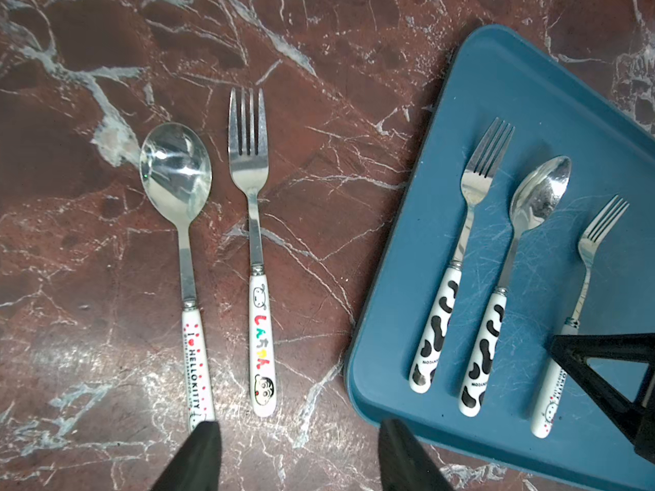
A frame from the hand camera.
**What side-to-side motion aligns the claw with the cartoon-handled fork, in inches? Tell me briefly.**
1.0in to the left, more or less.

**how far left-right is the red-dotted spoon relative to the hand
Use inches. Tell me briefly.**
2.6in to the left, roughly.

**Estimate how much forward motion is left before the fingertips draw level with the cartoon-handled fork. Use inches. Tell me briefly.**
4.7in from the fingertips.

**How much distance separates the camera from the red-dotted spoon, in inches? Tell me briefly.**
I'd estimate 7.7in.

